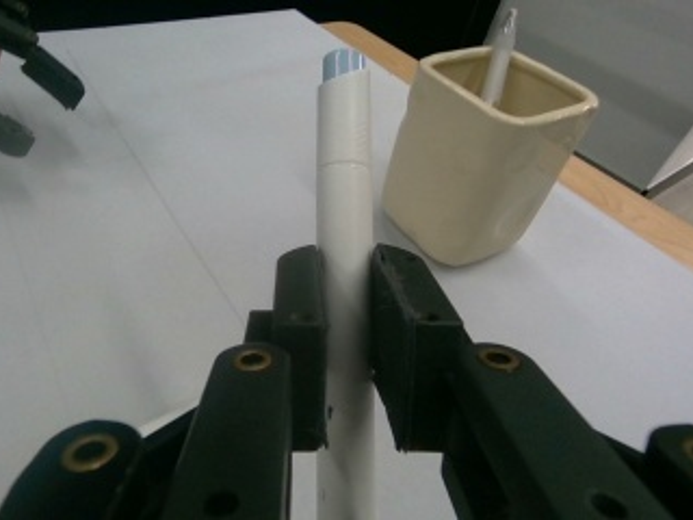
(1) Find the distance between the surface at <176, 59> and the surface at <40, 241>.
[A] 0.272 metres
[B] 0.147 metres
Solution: A
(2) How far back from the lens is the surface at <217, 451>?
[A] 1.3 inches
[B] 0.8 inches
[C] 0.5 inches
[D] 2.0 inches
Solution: D
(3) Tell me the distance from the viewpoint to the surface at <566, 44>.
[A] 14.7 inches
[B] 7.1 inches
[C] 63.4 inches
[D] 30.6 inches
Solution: C
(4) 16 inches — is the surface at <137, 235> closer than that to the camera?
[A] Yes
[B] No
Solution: A
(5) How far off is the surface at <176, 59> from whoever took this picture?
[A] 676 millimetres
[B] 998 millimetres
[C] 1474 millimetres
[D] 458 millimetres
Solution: D
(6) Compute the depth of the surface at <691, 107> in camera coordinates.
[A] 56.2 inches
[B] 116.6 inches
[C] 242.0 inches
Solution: A
